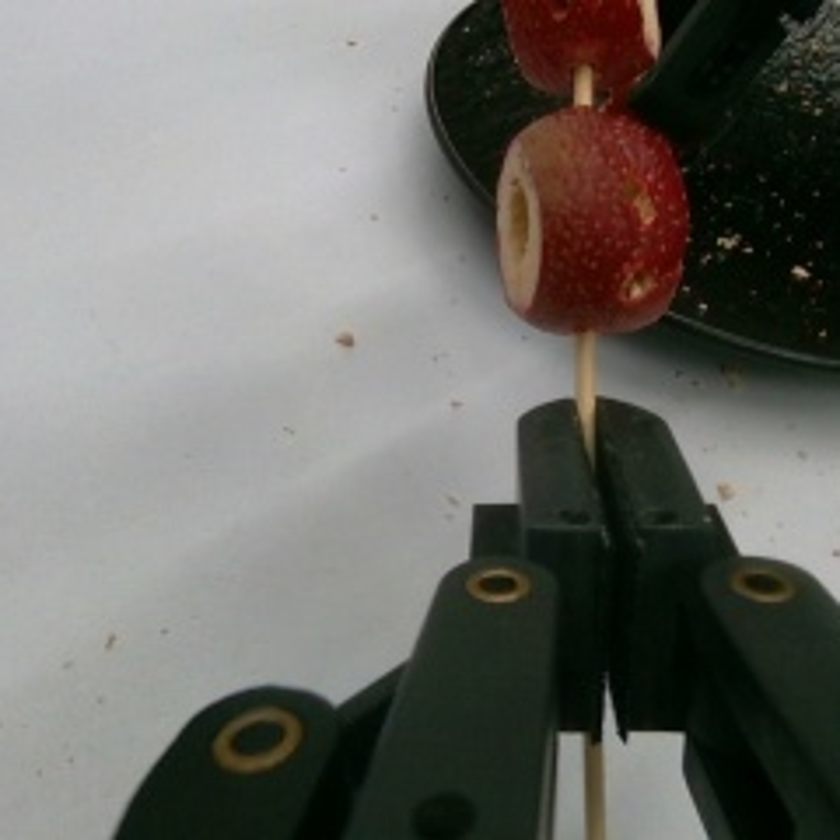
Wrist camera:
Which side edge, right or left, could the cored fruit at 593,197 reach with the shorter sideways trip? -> Right.
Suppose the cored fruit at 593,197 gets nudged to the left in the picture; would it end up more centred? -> Yes.
